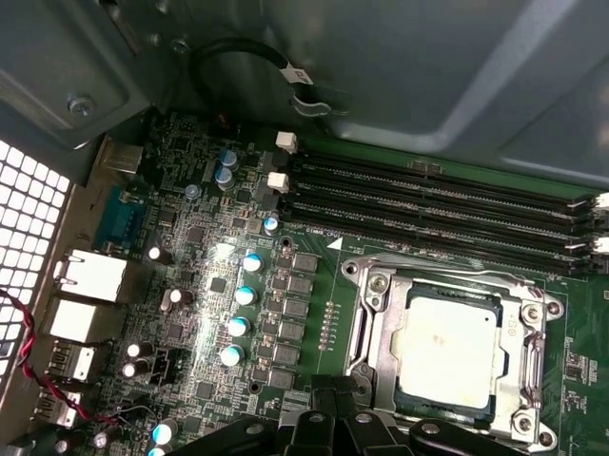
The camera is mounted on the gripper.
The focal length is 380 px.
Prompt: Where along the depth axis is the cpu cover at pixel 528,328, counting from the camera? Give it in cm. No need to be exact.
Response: 17 centimeters.

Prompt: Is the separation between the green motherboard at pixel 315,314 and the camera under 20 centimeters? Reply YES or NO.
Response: YES.

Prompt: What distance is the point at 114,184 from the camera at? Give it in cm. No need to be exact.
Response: 17 centimeters.

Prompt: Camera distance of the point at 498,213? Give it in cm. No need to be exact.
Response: 18 centimeters.

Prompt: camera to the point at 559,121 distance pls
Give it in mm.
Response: 143 millimeters.

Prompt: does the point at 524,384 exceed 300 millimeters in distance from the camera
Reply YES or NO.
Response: NO.

